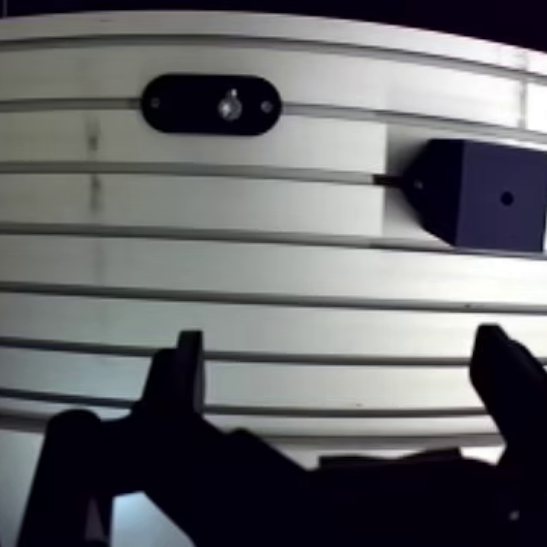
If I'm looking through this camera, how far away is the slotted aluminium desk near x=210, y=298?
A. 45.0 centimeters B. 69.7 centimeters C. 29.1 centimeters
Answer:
A
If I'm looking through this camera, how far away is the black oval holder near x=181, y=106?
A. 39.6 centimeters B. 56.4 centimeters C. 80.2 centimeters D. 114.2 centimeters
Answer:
A
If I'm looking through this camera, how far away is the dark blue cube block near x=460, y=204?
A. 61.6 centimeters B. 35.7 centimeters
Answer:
B
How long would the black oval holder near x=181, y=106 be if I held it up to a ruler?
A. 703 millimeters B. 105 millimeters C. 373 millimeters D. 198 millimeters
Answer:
B
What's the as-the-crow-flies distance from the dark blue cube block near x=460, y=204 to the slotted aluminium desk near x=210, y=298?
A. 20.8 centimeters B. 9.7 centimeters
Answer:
A
